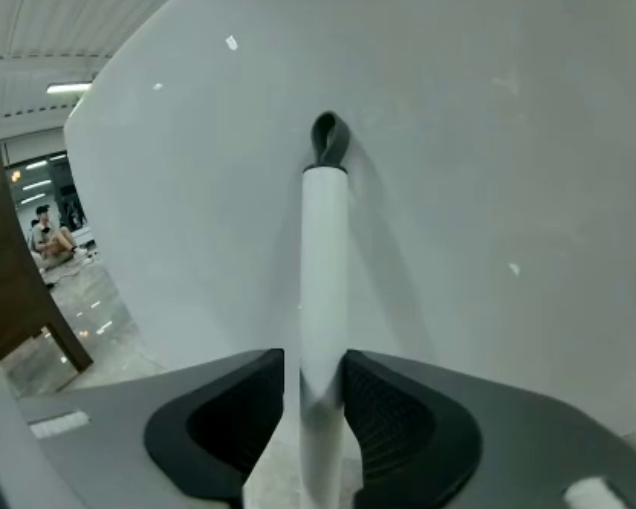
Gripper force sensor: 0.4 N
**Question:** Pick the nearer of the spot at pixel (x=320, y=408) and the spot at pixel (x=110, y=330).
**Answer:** the spot at pixel (x=320, y=408)

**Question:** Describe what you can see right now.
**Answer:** My two black gripper fingers are around a white stick with a dark loop at its top, in front of a large pale surface, with a person sitting on the floor in the background at the left.

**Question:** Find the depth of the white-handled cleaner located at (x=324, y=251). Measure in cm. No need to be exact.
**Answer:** 10 cm

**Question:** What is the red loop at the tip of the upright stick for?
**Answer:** The loop isn't red; it's dark grey, probably for hanging.

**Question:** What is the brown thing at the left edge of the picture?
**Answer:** Part of a brown piece of furniture with a leg

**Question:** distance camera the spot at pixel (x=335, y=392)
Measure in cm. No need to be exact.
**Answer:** 10 cm

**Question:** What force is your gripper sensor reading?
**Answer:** 0.4 N

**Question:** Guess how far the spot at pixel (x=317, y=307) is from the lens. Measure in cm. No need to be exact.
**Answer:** 10 cm

